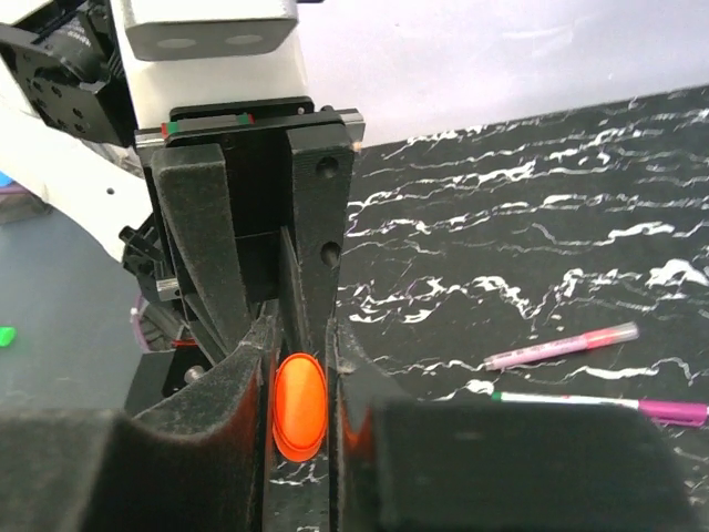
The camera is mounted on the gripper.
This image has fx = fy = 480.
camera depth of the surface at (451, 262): 48.5 centimetres
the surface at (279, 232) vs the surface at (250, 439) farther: the surface at (279, 232)
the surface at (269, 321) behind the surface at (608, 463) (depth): 10.4 centimetres
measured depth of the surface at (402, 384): 41.3 centimetres
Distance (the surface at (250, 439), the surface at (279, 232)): 10.1 centimetres
